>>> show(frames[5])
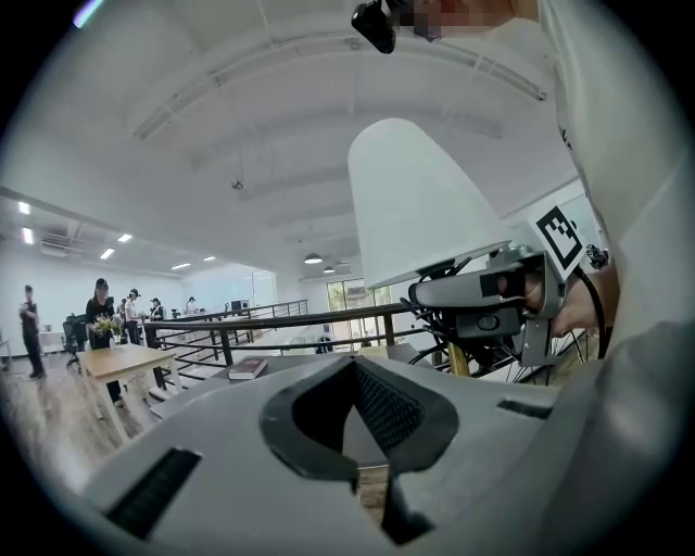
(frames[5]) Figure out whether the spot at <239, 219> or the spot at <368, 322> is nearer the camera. the spot at <239, 219>
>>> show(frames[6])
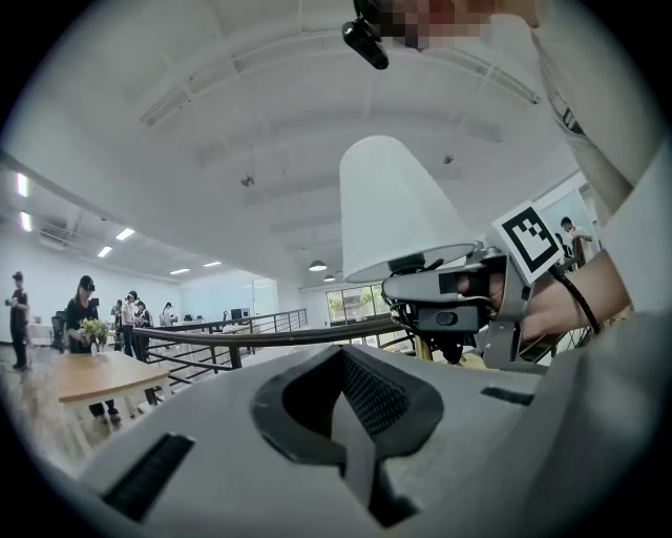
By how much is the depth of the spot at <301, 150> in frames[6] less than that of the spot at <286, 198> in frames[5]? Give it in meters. 1.50 metres
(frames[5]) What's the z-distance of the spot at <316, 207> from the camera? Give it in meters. 4.48 metres
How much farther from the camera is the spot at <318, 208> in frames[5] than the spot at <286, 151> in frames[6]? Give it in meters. 2.28 metres
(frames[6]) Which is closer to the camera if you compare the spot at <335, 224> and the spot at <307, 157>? the spot at <307, 157>
